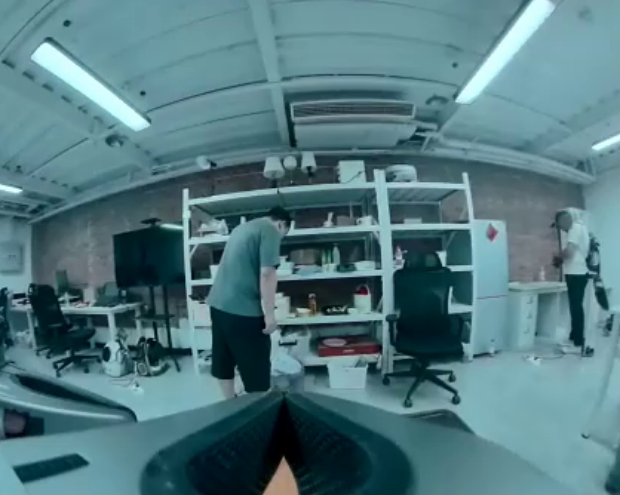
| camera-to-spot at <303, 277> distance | 2.04 m |
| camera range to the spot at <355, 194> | 2.35 m |
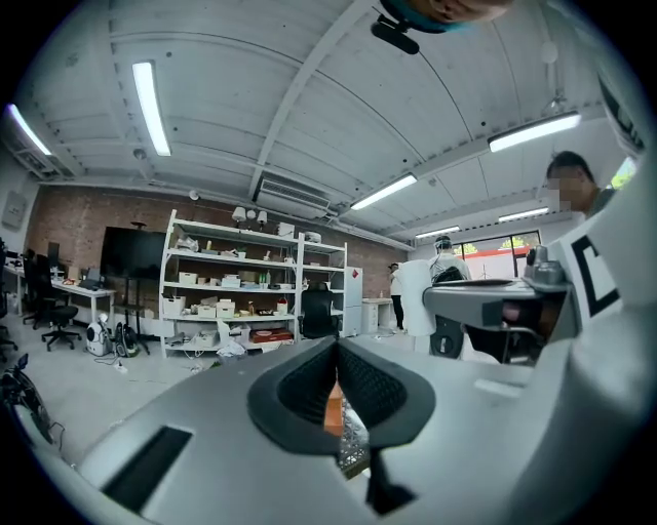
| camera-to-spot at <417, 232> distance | 4.40 m |
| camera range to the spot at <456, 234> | 4.19 m |
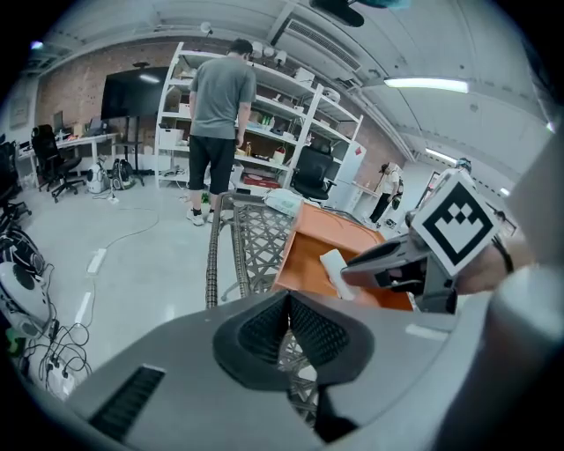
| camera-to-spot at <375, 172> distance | 3.36 m |
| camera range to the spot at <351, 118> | 1.80 m |
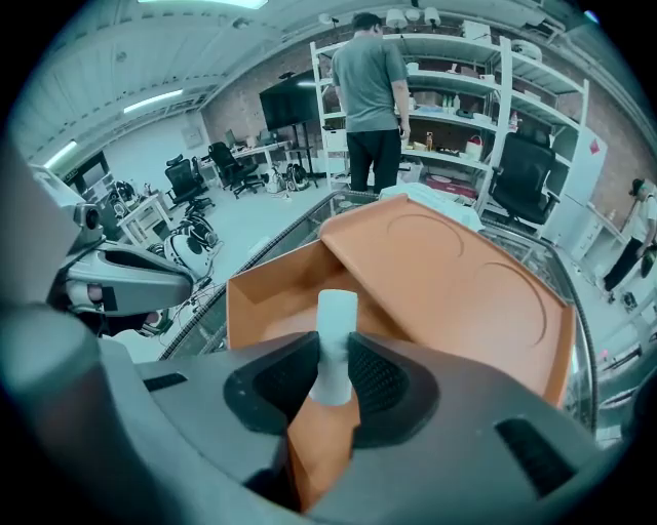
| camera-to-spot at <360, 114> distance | 0.78 m |
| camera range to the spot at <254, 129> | 2.61 m |
